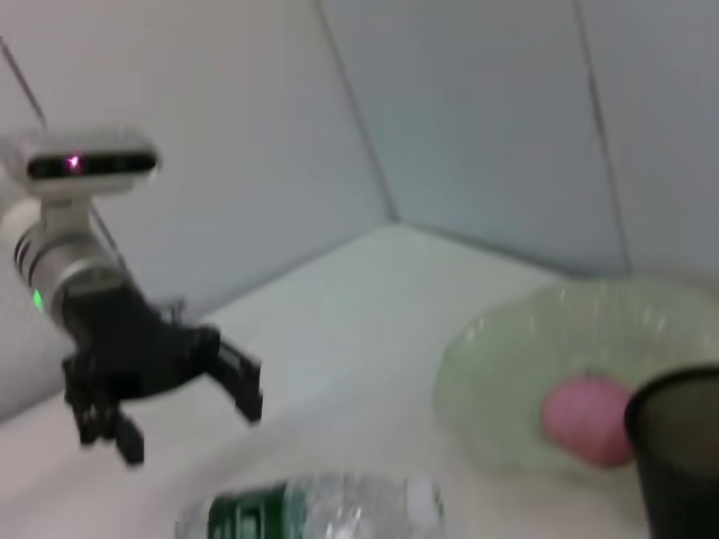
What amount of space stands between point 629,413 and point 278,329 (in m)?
0.50

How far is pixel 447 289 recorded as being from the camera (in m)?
0.75

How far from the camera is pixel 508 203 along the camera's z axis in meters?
0.74

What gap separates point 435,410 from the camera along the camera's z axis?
0.57 meters

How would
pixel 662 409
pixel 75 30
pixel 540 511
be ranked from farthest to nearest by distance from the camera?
pixel 75 30 > pixel 540 511 > pixel 662 409

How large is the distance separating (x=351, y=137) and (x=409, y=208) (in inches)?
4.92

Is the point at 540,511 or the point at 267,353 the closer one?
the point at 540,511

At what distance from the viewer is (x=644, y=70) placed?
515 mm

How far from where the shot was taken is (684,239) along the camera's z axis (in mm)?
562

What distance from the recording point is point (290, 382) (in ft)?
2.23

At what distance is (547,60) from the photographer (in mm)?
588

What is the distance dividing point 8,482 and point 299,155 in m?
0.50

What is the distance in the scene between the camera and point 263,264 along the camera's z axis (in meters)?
0.93

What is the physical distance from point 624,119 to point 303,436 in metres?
0.38

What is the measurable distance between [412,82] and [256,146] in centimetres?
22.5

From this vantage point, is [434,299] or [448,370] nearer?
[448,370]

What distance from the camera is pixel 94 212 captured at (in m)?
0.80

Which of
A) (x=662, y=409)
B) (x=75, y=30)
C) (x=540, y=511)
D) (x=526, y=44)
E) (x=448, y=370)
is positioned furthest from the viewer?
(x=75, y=30)

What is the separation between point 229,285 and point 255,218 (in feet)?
0.32

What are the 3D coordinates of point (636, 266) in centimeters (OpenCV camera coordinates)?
(24.6, -0.4, 62.6)

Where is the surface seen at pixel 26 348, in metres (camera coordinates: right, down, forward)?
(-0.400, 0.091, 0.808)

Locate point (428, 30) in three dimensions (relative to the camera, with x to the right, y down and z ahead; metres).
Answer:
(0.063, -0.246, 0.700)

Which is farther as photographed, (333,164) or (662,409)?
(333,164)
